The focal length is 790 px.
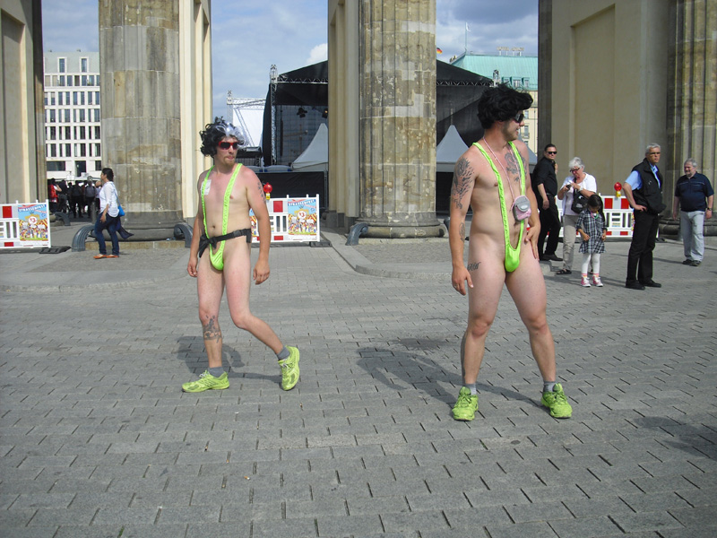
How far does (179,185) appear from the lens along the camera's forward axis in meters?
18.0

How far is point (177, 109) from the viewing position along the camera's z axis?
17828mm

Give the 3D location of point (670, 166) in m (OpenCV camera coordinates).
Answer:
(7.20, -2.36, 18.25)

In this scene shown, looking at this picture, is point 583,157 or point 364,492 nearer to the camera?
point 364,492

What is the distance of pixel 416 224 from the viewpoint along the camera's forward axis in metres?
17.8

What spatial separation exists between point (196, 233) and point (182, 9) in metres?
16.3

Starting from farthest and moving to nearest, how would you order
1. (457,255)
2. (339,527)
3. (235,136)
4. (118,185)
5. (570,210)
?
(118,185)
(570,210)
(235,136)
(457,255)
(339,527)

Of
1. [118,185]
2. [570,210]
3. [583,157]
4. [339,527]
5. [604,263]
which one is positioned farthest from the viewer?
[583,157]

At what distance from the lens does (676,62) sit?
17.9 meters

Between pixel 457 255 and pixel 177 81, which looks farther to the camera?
pixel 177 81

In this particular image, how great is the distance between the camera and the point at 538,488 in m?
3.72

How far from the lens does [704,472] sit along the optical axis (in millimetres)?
3893

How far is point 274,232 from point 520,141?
42.9 feet

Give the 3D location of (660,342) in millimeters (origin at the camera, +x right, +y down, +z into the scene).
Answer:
(2693, 652, 7070)

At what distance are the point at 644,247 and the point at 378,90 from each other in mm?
8618

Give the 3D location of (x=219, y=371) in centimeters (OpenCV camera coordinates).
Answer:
(-99, 73, 562)

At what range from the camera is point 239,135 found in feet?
18.8

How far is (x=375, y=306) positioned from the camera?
9.52 meters

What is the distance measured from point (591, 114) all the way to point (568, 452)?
18.4m

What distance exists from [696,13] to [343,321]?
43.9 feet

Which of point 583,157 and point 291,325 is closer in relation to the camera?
point 291,325

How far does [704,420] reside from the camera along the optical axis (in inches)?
187

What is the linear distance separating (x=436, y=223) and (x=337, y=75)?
380 inches
